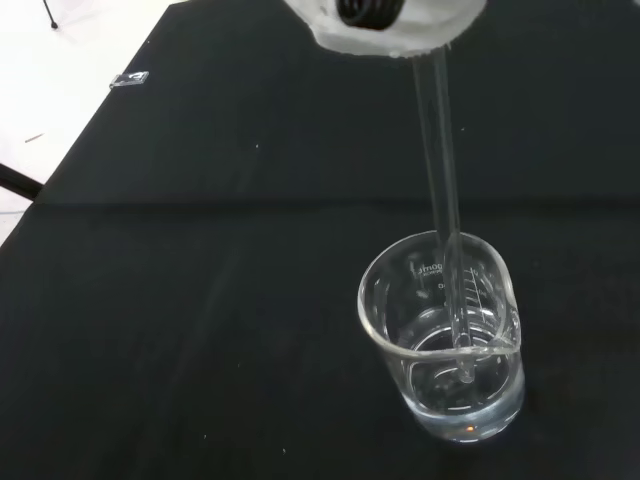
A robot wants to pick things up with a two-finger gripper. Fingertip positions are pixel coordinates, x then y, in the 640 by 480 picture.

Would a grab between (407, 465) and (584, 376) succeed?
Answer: No

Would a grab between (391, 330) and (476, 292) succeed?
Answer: No

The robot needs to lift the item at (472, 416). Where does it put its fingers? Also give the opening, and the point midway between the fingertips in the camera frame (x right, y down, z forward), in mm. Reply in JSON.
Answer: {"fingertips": [[350, 346], [535, 297]], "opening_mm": 90, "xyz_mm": [56, 39, 291]}

